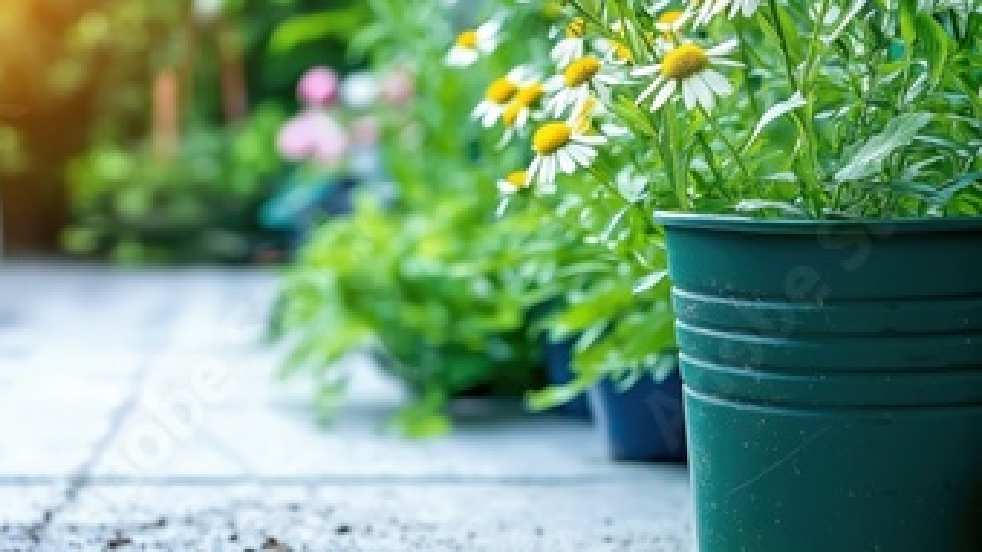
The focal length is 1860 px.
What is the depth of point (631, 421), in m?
2.844
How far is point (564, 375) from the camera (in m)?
3.189
